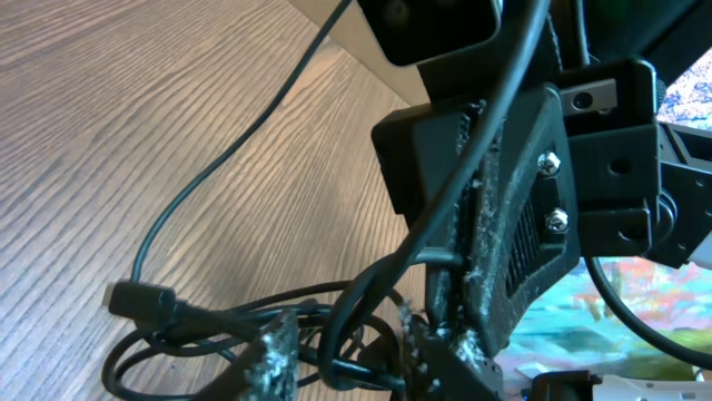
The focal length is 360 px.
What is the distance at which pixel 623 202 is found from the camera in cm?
12.8

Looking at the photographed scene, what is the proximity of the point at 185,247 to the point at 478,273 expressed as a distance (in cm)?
31.9

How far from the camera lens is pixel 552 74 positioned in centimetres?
13.5

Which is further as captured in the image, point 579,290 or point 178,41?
point 579,290

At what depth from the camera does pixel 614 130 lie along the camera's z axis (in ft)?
0.406

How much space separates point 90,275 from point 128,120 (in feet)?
0.535

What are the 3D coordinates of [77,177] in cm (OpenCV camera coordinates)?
(-24.3, -2.0, 31.2)

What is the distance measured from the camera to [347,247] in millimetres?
459

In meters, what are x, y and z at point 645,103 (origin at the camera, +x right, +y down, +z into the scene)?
(0.094, -0.032, 0.116)

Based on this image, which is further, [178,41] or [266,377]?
[178,41]

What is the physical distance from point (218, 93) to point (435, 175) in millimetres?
415

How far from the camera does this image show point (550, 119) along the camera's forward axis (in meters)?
0.107

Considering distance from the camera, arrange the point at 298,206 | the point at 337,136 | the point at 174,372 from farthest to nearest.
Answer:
the point at 337,136 > the point at 298,206 > the point at 174,372

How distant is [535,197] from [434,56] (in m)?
0.060

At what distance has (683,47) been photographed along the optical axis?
15.7cm

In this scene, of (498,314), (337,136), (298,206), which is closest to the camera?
(498,314)

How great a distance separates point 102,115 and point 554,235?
40.3 cm

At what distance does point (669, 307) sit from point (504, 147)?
1.321 metres

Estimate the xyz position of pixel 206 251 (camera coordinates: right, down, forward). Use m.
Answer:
(-0.146, 0.048, 0.349)

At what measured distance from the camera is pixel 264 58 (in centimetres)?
53.8

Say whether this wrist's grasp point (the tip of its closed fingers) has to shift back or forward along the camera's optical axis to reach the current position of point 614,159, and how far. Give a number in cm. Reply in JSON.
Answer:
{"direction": "forward", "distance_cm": 3.1}

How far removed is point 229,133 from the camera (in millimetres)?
434

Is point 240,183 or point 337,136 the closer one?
point 240,183

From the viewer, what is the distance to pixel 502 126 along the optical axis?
107 millimetres

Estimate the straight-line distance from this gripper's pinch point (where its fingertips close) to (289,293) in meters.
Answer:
0.288

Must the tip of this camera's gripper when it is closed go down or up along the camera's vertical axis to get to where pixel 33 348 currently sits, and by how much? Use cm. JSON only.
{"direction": "down", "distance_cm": 6.7}

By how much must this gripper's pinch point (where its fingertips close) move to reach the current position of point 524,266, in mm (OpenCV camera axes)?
(50, -14, 11)
